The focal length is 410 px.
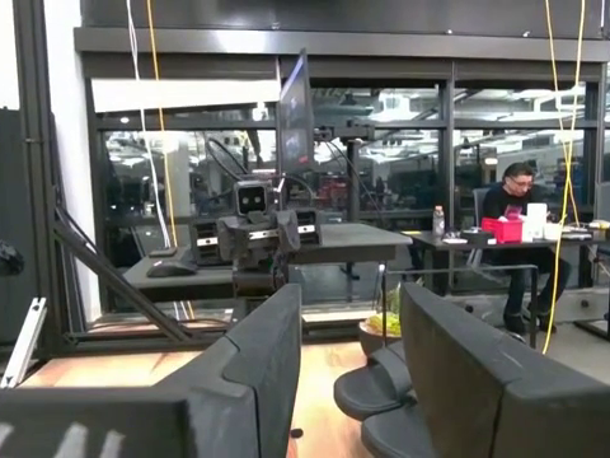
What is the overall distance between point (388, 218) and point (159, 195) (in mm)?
1877

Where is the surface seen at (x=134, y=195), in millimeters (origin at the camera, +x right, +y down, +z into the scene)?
(-1371, -272, 3335)

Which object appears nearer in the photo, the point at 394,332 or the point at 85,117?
the point at 394,332

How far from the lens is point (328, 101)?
332.0 cm

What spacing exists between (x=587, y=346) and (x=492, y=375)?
3.482 m

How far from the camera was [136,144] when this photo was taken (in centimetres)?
329.8

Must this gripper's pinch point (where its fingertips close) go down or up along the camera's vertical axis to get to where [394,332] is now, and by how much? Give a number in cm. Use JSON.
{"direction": "down", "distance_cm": 14.1}

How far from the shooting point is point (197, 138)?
130.11 inches

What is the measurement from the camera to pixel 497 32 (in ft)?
10.497

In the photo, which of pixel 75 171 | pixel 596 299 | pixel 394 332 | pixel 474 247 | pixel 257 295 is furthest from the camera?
pixel 596 299

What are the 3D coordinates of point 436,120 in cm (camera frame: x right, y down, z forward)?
(110.2, -90.9, 341.2)

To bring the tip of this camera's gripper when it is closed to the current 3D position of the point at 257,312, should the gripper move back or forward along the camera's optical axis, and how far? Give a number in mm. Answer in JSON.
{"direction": "back", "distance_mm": 22}

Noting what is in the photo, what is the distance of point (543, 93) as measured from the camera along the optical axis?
11.429ft

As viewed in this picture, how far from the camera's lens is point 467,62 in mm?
3252

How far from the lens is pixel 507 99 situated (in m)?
3.463

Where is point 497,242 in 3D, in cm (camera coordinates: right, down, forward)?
(116.2, 8.0, 244.6)

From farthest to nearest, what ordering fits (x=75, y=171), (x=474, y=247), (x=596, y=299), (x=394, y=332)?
(x=596, y=299) > (x=75, y=171) > (x=474, y=247) > (x=394, y=332)

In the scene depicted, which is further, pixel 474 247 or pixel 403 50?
pixel 403 50

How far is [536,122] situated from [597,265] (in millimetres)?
1333

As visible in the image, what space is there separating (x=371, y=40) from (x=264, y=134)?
1.078 metres

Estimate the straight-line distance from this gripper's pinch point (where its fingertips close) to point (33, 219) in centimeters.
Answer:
76.5

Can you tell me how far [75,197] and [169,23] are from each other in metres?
1.423

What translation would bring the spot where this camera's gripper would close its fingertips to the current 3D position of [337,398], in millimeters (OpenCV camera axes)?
(21, 159, 322)

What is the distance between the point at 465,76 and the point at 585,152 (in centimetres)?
139.2

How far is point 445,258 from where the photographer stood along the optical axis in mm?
2871

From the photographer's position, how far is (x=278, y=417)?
0.247 ft
